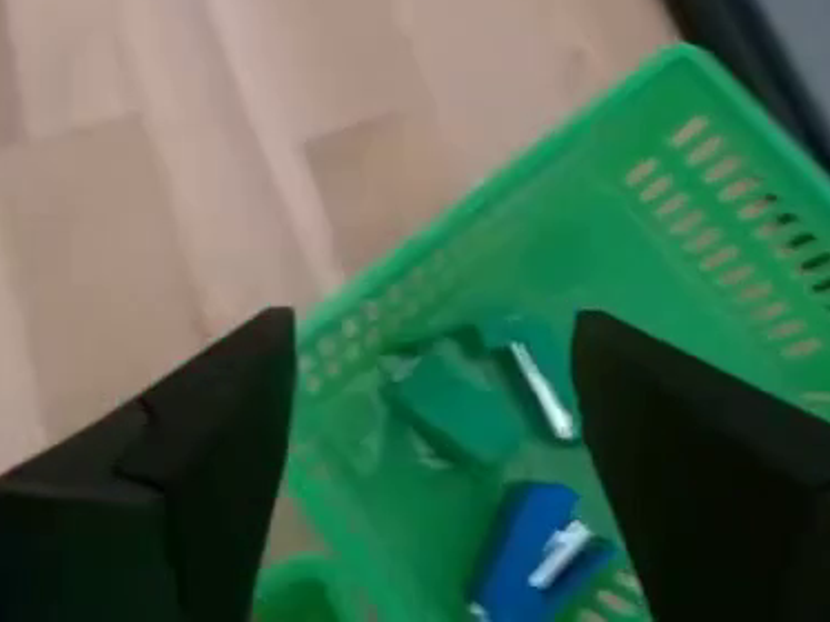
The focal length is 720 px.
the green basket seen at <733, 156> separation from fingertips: 0.129 m
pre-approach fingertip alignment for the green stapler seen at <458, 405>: right by 0.012 m, then down by 0.061 m
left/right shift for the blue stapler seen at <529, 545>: right by 0.030 m
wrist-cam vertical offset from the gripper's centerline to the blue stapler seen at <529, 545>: down by 0.090 m
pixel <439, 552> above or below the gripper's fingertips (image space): below
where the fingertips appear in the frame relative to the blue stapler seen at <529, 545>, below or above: above
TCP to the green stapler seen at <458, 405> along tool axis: 0.073 m
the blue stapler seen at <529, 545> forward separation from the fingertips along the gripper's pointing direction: 0.051 m
